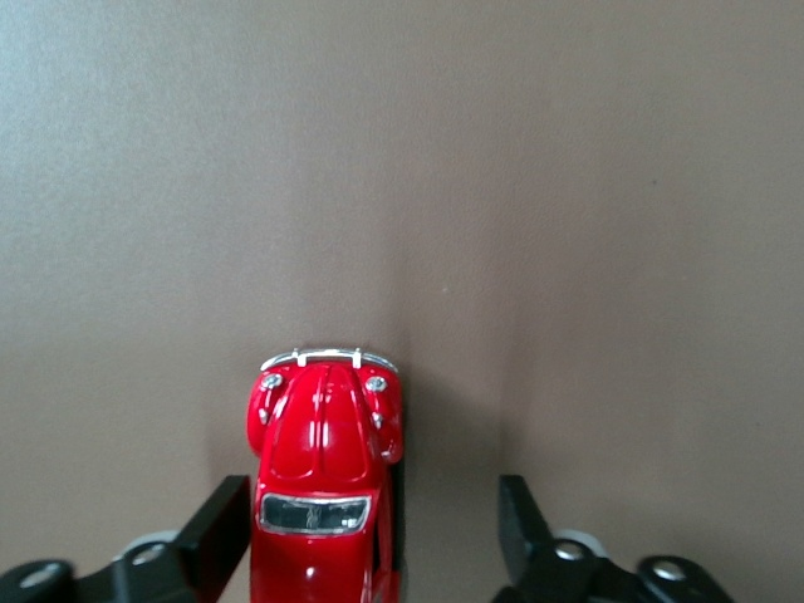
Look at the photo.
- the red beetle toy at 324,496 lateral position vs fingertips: Left 1.1 centimeters
